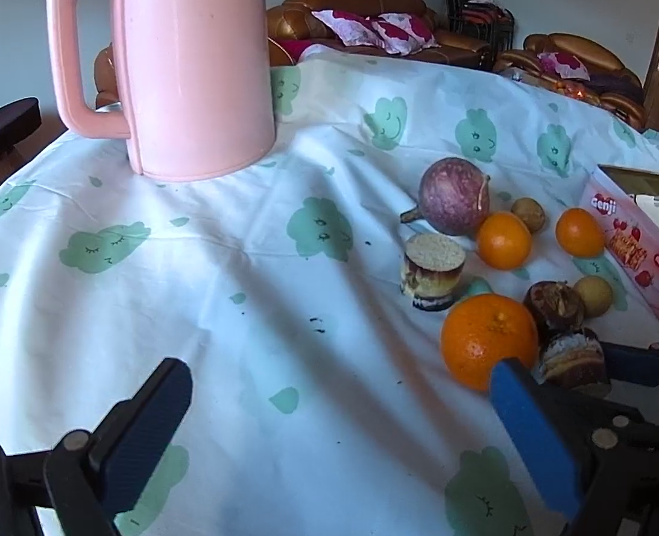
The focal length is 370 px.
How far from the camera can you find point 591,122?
320 millimetres

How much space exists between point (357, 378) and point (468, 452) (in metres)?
0.06

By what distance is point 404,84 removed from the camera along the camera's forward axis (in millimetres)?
338

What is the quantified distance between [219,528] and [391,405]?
88 millimetres

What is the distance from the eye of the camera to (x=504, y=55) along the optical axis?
9.359 feet

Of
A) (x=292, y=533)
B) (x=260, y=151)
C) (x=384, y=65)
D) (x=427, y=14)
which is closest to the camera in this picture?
(x=292, y=533)

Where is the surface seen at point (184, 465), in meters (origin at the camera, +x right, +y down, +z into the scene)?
(-0.060, 0.082, 0.129)

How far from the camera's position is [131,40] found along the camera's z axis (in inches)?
8.22

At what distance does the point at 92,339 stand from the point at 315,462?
130mm

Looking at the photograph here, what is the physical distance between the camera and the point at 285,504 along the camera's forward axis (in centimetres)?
12.0

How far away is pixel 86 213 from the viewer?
23.0cm

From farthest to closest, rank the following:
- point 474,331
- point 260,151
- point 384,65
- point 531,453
point 384,65, point 260,151, point 474,331, point 531,453

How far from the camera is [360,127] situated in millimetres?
334

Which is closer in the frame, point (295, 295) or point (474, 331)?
point (474, 331)

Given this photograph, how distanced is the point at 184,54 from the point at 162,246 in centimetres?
14.4

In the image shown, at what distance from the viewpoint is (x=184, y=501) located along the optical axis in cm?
11.7

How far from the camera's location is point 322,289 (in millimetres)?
194

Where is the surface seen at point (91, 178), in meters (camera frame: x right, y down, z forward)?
(-0.197, -0.072, 0.253)

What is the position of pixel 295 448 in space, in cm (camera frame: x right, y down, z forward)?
(-1.4, 7.3, 13.6)

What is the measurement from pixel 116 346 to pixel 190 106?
18.8cm

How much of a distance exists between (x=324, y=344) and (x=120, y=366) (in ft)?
0.33

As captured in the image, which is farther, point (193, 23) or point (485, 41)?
point (485, 41)

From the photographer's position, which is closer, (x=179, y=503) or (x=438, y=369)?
(x=179, y=503)
